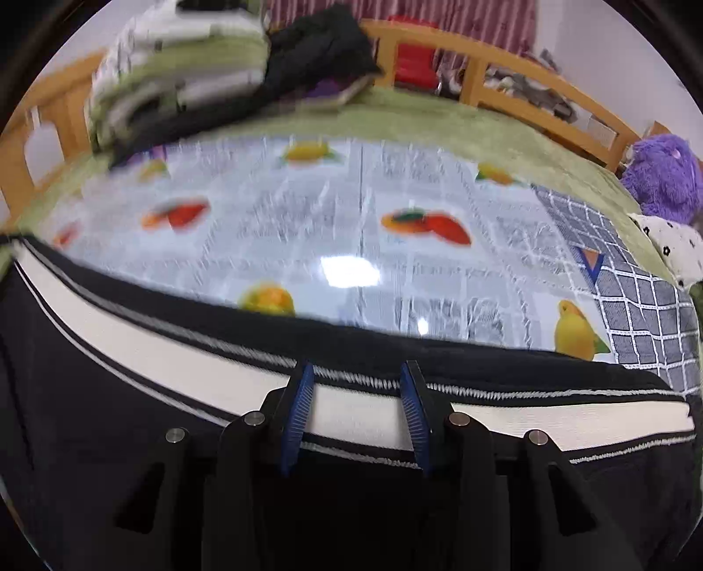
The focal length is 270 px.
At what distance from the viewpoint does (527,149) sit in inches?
19.00

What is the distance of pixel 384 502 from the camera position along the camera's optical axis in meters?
0.095

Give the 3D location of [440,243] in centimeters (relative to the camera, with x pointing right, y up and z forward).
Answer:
(7.1, 4.7, 21.8)

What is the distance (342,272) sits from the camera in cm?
18.9

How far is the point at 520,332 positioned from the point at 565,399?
66 mm

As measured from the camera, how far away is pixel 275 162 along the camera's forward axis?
0.916 feet

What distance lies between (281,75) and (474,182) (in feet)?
1.378

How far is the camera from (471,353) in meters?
0.133

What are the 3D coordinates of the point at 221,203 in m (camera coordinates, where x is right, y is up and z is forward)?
(-0.130, 0.093, 0.227)

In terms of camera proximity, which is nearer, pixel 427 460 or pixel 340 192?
pixel 427 460

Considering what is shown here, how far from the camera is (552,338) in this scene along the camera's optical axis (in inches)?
6.54

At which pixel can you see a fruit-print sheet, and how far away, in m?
(352, 229), 0.217 m

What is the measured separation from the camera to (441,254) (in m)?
0.209

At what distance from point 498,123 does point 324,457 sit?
2.736 ft

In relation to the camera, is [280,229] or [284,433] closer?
[284,433]

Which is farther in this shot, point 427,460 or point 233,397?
point 233,397

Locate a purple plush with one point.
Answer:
[664, 176]

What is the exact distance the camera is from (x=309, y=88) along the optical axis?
1.419 feet

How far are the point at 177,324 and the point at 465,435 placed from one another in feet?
0.534
